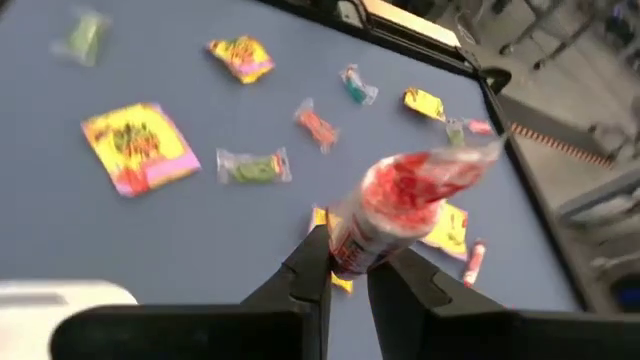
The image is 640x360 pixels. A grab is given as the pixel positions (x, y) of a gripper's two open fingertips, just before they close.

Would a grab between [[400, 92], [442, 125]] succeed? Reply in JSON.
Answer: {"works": true}

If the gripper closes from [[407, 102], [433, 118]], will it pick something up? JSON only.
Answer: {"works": false, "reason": "too_narrow"}

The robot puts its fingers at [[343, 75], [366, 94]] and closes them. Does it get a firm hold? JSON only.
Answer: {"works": false, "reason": "finger_hits_object"}

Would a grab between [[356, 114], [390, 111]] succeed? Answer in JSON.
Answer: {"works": false, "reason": "misses"}

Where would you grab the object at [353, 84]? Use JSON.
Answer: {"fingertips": [[340, 77], [378, 96]]}

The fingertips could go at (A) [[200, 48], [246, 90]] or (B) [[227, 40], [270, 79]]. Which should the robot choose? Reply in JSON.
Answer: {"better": "B", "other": "slips"}

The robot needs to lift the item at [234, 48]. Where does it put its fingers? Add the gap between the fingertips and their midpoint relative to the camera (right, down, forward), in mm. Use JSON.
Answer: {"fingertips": [[209, 42], [271, 78]], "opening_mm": 90, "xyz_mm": [-105, -156, 417]}

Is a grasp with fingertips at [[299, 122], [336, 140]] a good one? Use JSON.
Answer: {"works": false, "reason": "finger_hits_object"}

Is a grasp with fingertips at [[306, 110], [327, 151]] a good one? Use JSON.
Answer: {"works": false, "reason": "finger_hits_object"}

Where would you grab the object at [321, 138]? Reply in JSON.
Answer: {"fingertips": [[290, 104], [342, 148]]}

